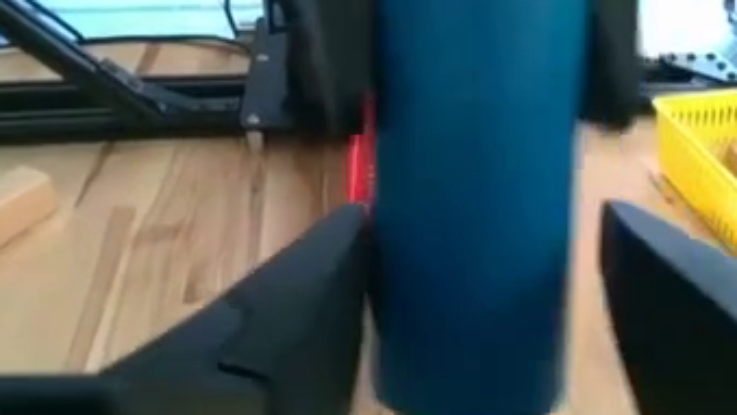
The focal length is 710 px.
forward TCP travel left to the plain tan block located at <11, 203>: 30 cm.
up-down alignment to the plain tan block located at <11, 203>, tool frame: 16 cm down.
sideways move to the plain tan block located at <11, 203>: 28 cm left.
